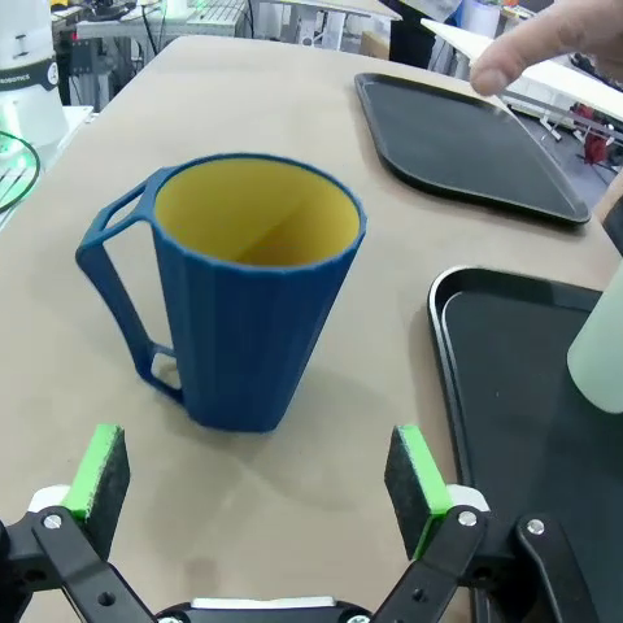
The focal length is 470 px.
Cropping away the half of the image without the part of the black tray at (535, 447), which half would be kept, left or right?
Right
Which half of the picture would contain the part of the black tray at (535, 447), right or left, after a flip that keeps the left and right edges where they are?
Right
